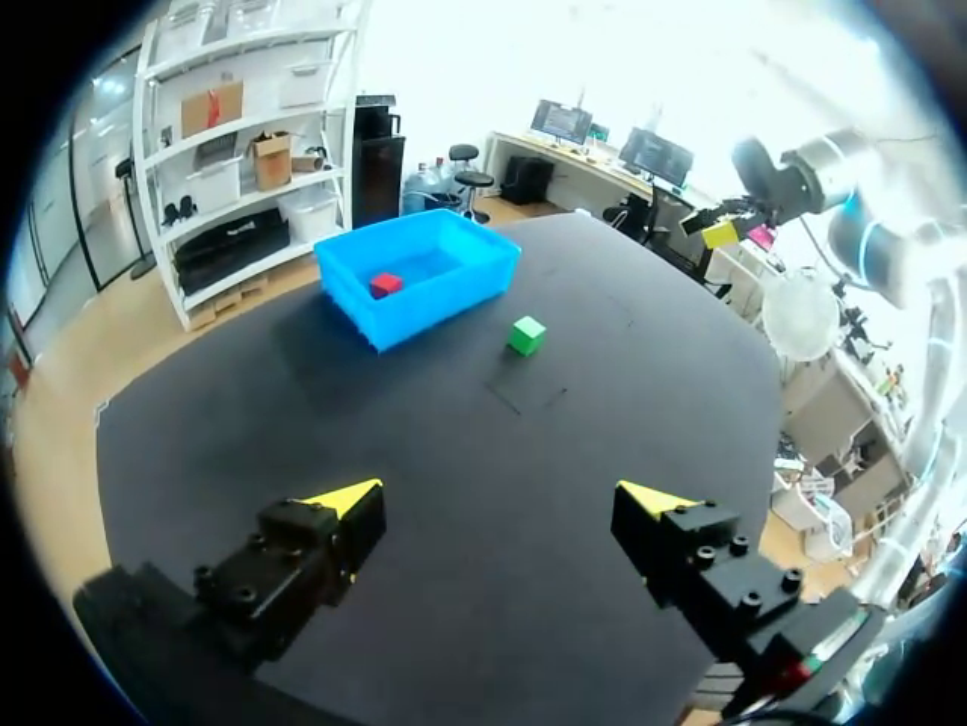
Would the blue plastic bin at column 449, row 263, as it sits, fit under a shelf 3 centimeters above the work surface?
no
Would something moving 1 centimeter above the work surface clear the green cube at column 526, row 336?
no
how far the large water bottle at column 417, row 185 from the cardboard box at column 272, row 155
113.7 centimeters
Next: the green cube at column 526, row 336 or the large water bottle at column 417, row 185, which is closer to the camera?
the green cube
